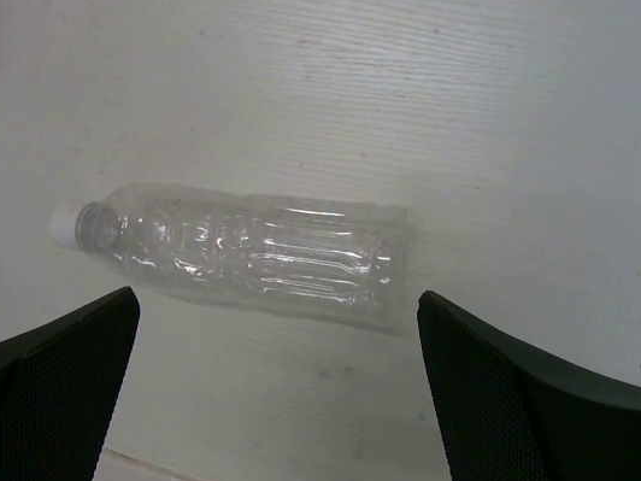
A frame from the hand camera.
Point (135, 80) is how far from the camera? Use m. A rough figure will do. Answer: Roughly 0.30 m.
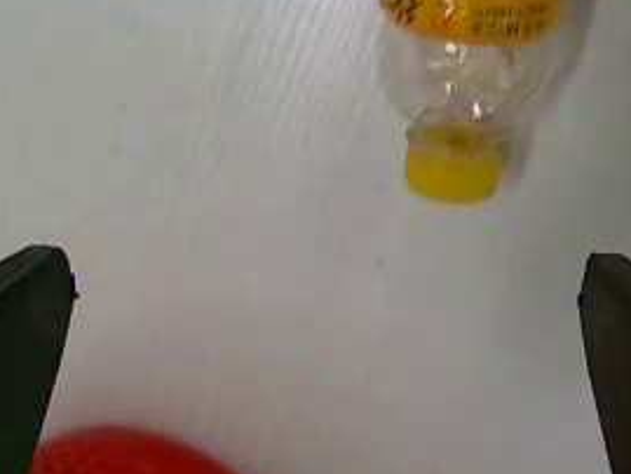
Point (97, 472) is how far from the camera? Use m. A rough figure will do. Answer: Roughly 0.39 m.
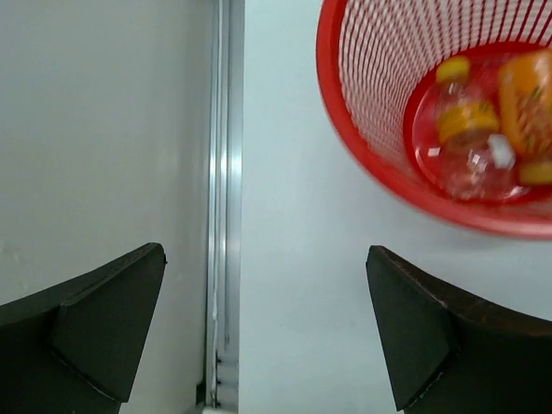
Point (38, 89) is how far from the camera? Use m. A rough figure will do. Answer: Roughly 0.34 m.
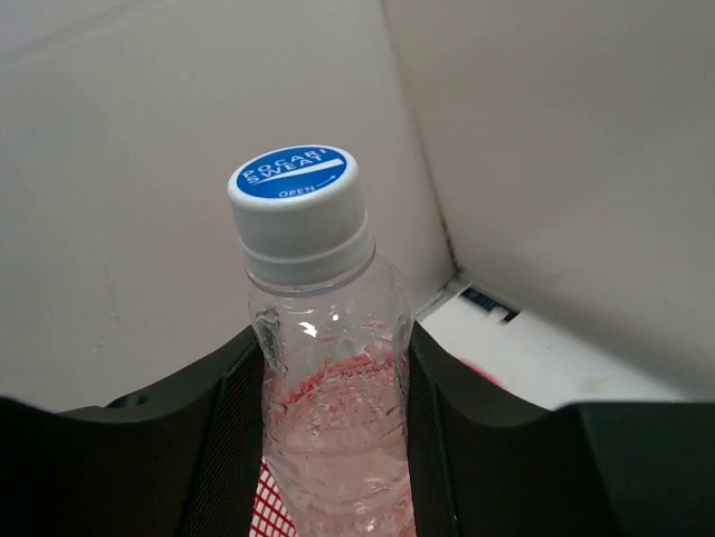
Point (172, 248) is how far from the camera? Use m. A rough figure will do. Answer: Roughly 0.56 m.
